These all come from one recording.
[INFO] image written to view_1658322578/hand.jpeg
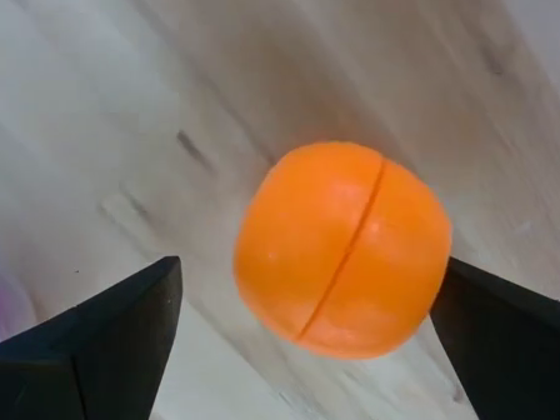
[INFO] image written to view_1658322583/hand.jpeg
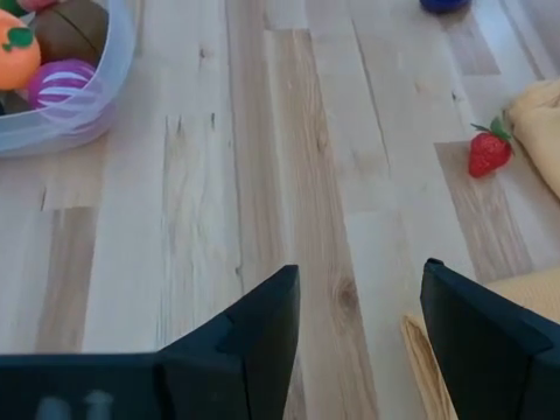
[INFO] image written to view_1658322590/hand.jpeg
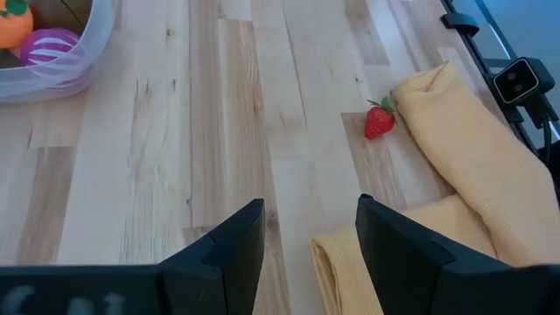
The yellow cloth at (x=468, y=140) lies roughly 29.0 centimeters from the fingertips.
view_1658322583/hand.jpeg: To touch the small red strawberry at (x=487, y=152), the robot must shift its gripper 11.5 centimeters to the right, 0.1 centimeters up and 19.3 centimeters forward.
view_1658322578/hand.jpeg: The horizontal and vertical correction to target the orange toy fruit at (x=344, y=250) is 0.7 centimeters to the right and 1.7 centimeters up.
